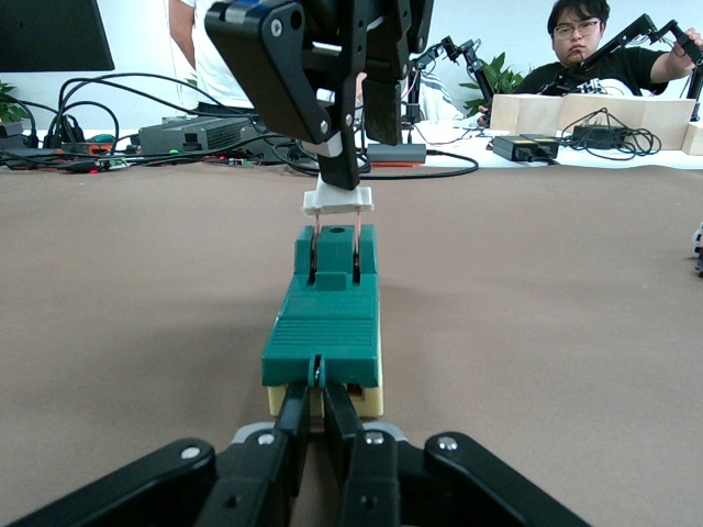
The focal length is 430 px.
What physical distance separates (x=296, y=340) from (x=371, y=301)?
42 millimetres

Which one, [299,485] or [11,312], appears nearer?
[299,485]

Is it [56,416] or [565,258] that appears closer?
[56,416]

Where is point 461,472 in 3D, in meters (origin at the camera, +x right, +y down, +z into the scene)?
(0.026, 0.050, 0.103)

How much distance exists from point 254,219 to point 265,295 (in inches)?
6.48

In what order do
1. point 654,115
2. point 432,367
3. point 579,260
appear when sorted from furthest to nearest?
point 654,115, point 579,260, point 432,367

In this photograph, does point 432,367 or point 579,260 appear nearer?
point 432,367

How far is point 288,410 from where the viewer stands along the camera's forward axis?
5.47 inches

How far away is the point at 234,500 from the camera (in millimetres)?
87

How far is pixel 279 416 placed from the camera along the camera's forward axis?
0.135 m

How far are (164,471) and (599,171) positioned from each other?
0.657 meters

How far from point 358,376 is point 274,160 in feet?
1.839

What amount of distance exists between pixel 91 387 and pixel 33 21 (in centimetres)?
82.7

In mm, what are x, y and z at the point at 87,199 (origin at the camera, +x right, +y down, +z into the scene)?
(-309, -80, 488)

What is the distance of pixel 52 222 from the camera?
0.408 meters

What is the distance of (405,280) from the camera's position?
278 mm

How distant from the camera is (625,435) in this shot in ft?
0.509

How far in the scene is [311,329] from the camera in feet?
0.556

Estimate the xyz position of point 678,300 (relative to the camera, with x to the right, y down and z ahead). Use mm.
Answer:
(190, 19, 248)

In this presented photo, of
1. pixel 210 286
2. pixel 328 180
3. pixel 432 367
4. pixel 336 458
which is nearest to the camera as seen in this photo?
pixel 336 458

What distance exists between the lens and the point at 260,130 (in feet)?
2.244

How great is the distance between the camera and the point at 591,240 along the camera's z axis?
1.119 ft
